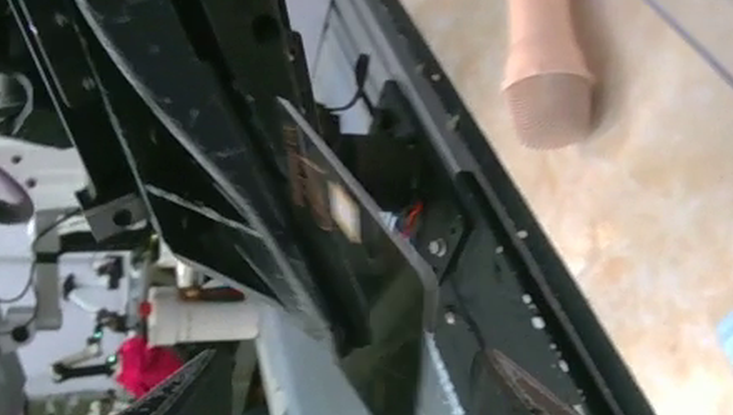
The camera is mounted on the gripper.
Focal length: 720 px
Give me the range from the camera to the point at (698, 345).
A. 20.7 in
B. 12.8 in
B
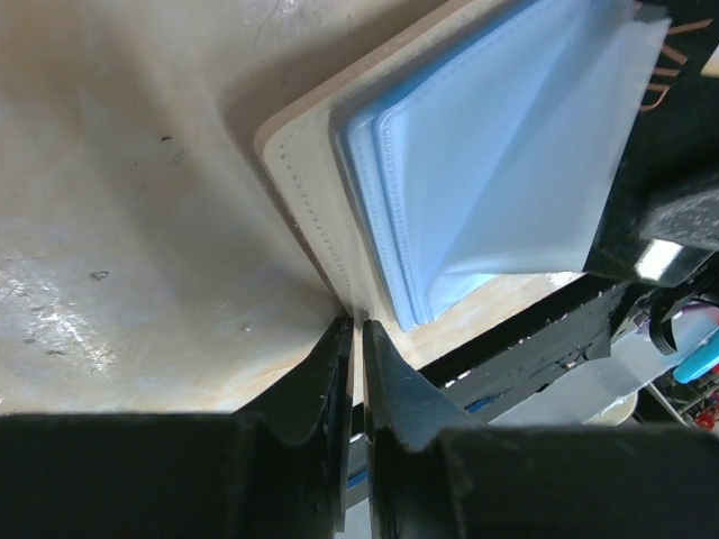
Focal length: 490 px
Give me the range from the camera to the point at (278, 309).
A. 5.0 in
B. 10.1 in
A
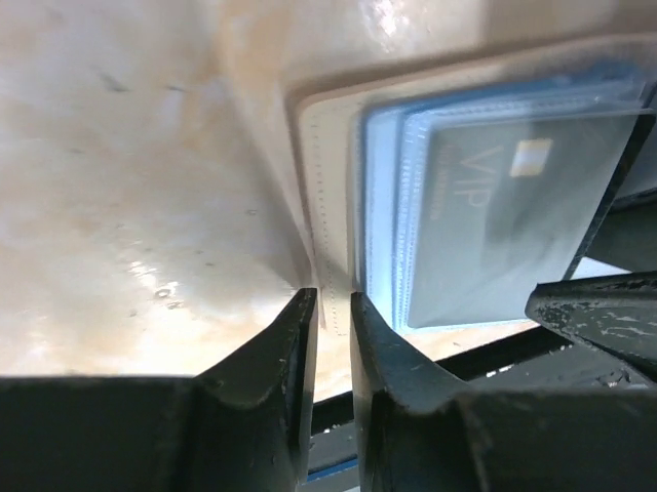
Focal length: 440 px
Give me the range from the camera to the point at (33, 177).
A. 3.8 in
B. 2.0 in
A
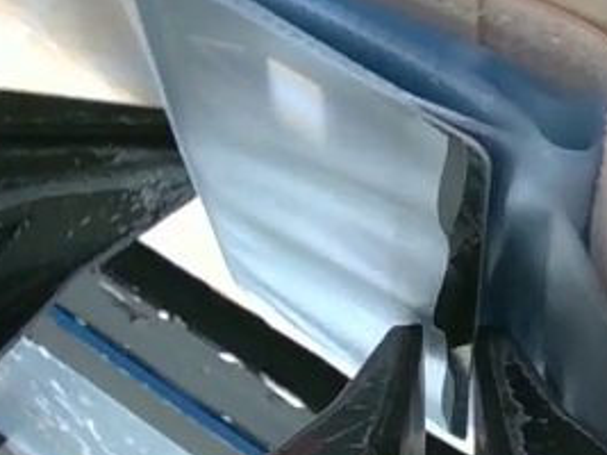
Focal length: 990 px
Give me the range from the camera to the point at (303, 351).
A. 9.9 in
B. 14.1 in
A
